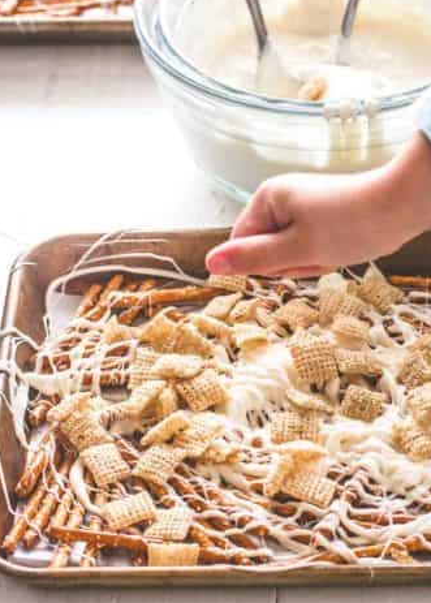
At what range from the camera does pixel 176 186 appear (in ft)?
3.26

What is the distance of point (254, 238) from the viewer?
2.40 ft

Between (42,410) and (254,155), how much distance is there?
0.71 feet

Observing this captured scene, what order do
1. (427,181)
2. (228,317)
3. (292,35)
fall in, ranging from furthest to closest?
(292,35) > (228,317) > (427,181)

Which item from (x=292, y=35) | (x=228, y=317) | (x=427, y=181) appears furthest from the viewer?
(x=292, y=35)

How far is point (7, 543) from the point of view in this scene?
731 millimetres

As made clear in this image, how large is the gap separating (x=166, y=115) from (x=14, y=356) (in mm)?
296

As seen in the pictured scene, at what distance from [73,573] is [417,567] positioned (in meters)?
0.16

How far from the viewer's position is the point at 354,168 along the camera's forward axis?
0.89 meters

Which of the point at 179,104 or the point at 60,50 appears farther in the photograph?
the point at 60,50

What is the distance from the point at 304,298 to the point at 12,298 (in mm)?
169

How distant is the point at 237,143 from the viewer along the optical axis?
902 millimetres

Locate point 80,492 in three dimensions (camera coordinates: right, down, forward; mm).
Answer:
(-69, 97, 752)

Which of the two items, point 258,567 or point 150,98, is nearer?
point 258,567

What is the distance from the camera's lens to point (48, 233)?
96 centimetres

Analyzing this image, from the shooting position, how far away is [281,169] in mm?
905

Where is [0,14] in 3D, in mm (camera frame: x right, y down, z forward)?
(-167, -223, 1135)

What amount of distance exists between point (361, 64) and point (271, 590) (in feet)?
1.36

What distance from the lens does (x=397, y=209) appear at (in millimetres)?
703

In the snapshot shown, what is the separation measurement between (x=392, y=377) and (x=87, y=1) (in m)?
0.48

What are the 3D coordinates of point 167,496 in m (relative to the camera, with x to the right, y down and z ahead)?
(-0.02, 0.10, 0.75)

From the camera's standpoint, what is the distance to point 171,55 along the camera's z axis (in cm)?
92
